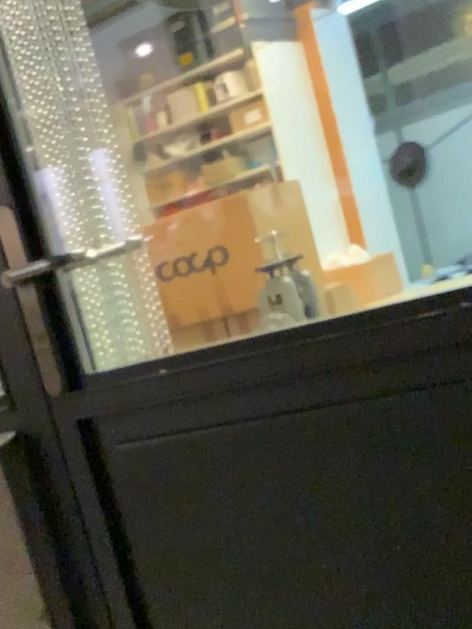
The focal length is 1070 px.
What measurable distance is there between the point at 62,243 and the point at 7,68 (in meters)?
0.29

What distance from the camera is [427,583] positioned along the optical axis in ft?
4.48

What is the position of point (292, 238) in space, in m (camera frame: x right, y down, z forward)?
(0.20, -0.27, 3.90)

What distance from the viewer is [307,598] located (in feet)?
4.74

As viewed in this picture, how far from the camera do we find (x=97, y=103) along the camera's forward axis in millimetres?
2153

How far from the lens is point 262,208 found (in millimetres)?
3804

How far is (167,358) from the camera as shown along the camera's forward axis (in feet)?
4.90

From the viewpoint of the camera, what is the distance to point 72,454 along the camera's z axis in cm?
158

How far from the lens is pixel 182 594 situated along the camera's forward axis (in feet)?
5.04

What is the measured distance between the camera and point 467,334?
1295 millimetres

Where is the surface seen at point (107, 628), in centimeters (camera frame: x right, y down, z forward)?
(-20, 48, 160)

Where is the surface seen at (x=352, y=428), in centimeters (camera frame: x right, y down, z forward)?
(15, 15, 138)

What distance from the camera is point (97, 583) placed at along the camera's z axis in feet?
5.23
